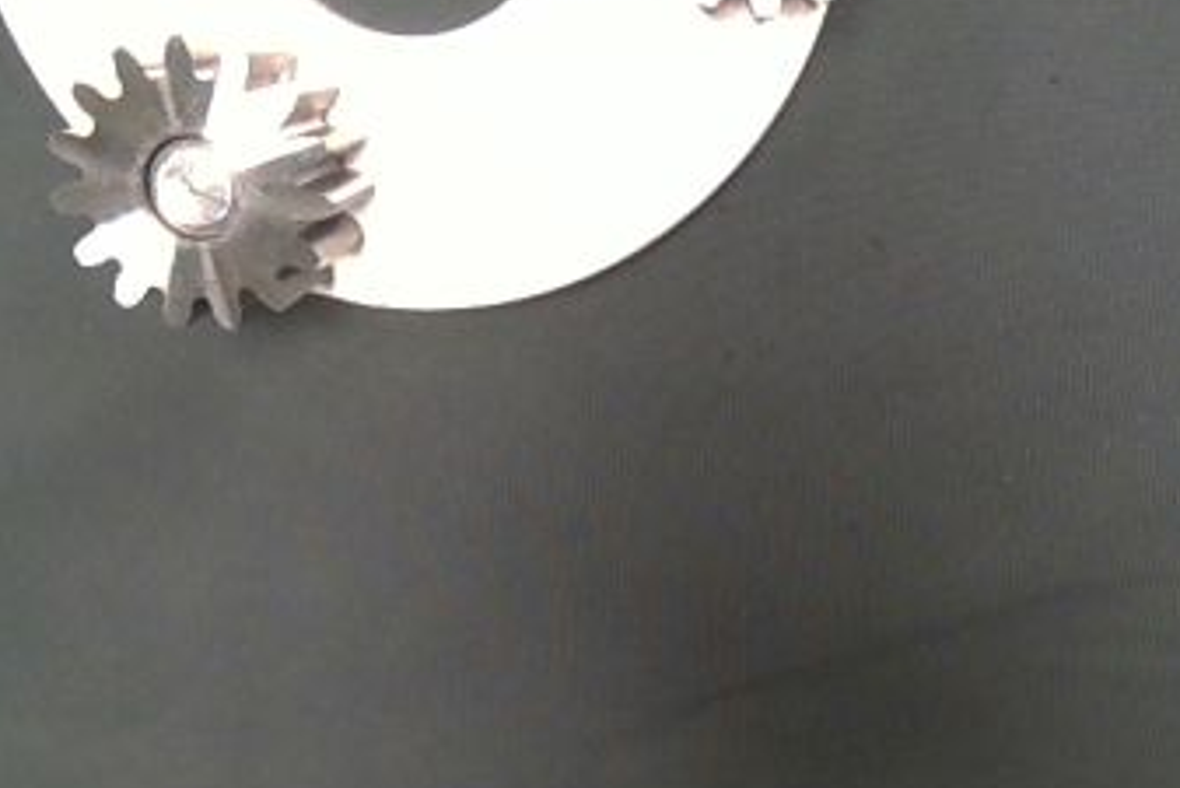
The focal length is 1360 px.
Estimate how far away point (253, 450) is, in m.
0.243
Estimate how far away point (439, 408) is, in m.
0.240
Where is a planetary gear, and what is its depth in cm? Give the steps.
Pixel: (222, 190)
Endpoints: (160, 67), (262, 302)
Size in the image = √((262 - 160)² + (302 - 67)²) = 256 px
Real size ≈ 3.4 cm
Depth = focal length · real size / size in the image = 1360 · 3.4 / 256 = 18.1 cm
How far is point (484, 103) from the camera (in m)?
0.210
